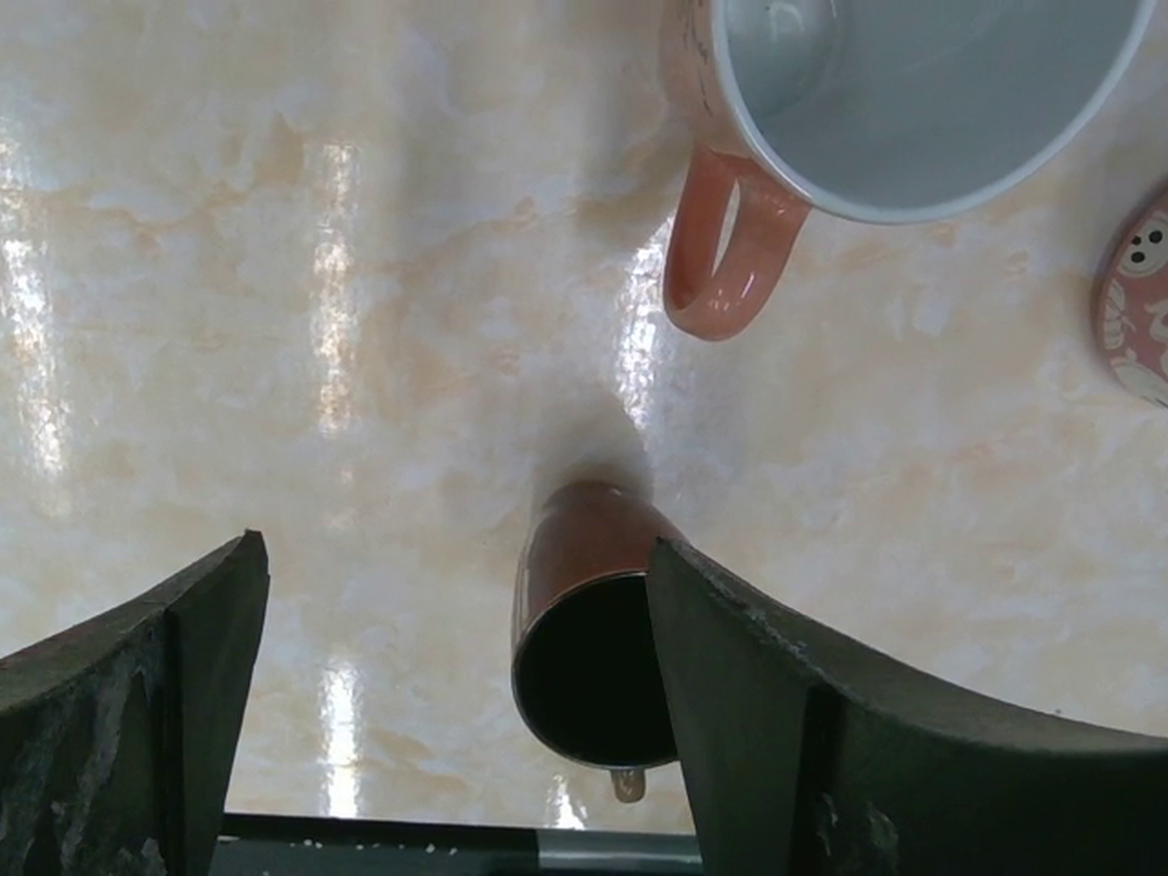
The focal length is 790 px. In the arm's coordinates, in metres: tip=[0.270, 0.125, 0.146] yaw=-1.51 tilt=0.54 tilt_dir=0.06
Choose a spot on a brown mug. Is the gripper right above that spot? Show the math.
Brown mug: pixel (588, 688)
Spot straight below the gripper: (463, 380)
Gap right in the image ≈ 0.037 m
Gap up in the image ≈ -0.078 m
Image right, in the arm's axes = (cos(yaw), sin(yaw)) = (cos(-1.51), sin(-1.51)) = (0.061, -0.998)
Image up, in the arm's axes = (-sin(yaw), cos(yaw)) = (0.998, 0.061)
Move = gap right × image right + gap up × image up = 0.037 × (0.061, -0.998) + (-0.078) × (0.998, 0.061) = (-0.076, -0.042) m
New position = tip + move = (0.270, 0.125) + (-0.076, -0.042) = (0.194, 0.083) m
Length of the move = √((-0.076)² + (-0.042)²) = 0.087 m
Lined up (within 0.02 m)? 0.087 ≥ 0.02, so no
